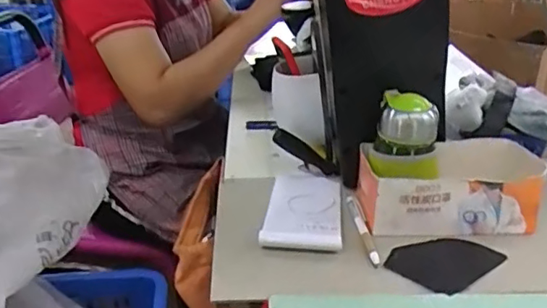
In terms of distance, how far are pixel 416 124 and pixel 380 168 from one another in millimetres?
69

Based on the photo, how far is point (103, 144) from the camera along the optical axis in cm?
111.5

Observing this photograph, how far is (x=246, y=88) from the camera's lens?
1028 millimetres

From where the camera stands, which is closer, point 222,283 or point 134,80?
point 222,283

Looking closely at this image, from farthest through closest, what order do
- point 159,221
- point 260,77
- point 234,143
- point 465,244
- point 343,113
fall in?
point 260,77 > point 159,221 > point 234,143 > point 343,113 > point 465,244

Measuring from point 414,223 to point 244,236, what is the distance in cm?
18.8

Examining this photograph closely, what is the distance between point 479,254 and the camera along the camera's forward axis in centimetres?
59.1

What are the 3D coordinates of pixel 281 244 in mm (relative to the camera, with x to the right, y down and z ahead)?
(9, 95, 597)

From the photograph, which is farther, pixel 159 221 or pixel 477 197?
pixel 159 221

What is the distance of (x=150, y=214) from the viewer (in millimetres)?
1049

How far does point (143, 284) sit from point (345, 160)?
0.349 m

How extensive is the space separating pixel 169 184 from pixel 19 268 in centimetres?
42.4

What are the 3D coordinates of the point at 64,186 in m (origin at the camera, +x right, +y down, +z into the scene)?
(-0.297, 0.047, 0.804)

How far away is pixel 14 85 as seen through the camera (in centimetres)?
122.4

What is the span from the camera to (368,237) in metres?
0.610

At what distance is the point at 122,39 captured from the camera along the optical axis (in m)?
0.966

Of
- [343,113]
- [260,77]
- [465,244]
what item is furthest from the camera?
[260,77]

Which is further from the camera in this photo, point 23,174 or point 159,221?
point 159,221

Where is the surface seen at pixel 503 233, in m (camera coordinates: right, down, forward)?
(0.255, 0.089, 0.628)

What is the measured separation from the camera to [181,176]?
1085mm

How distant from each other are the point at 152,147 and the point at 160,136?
0.049 meters

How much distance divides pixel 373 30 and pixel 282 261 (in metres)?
0.266

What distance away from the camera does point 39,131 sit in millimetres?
795
